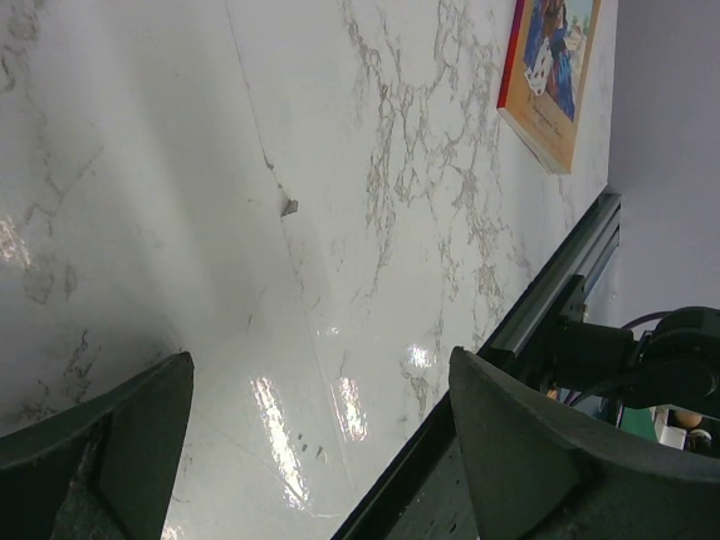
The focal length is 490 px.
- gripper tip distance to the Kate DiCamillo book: 32.5 centimeters
